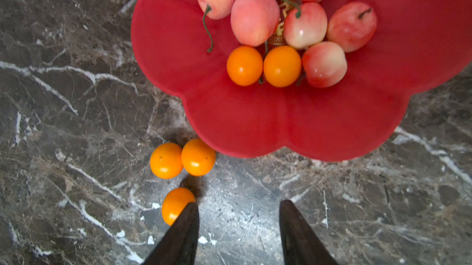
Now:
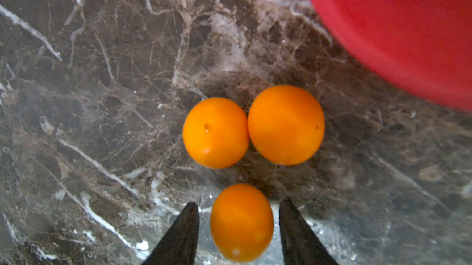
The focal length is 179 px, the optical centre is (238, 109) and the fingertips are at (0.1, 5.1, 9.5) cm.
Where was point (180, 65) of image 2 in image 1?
[152, 123]
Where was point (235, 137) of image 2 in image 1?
[176, 163]
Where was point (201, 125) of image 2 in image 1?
[158, 156]
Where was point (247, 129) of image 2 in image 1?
[181, 158]
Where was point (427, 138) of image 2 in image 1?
[264, 162]
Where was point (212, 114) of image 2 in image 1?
[164, 152]
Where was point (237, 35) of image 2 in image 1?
[181, 110]
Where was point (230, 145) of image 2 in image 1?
[175, 167]
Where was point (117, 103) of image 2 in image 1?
[112, 142]
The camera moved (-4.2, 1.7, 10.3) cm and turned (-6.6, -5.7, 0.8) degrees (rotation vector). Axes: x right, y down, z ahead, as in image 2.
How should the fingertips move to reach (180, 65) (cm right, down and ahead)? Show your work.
Same point in image 1: (152, 123)
Lens distortion: small, but non-square pixels can throw off triangulation
Depth ≈ 10.9 cm
Right of the camera ≈ -3.5 cm
Down from the camera ≈ -2.5 cm
Offset = (right, down, depth) - fingertips = (-3.5, -2.5, 10.9) - (0.1, 5.1, 9.5) = (-3.6, -7.6, 1.4) cm
If I closed now, would that point be between the fingertips? no
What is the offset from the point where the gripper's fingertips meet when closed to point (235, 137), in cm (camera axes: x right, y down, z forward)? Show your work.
Same point in image 1: (176, 163)
Lens distortion: small
Without the rotation = (176, 163) rotated by (6.6, 5.7, -0.8) degrees = (197, 141)
Parallax in x = 197 - 235 = -38 px
Pixels from centre = 197 - 238 = -41 px
Depth = (focal length · move right - pixels from centre · move ahead) / parallax = (179 · (-4.2) - (-41) · 10.3) / (-38) = (-751.8 - (-422.3)) / (-38) = -329.5 / (-38) = 8.7 cm
Right of the camera = (x - centre x) · depth / focal length = (235 - 238) · 8.7 / 179 = -0.1 cm
Down from the camera = (y - centre y) · depth / focal length = (137 - 109) · 8.7 / 179 = 1.4 cm
Offset = (right, down, depth) - fingertips = (-0.1, 1.4, 8.7) - (0.1, 5.1, 9.5) = (-0.2, -3.7, -0.8) cm
If I closed now, would that point be between the fingertips? no
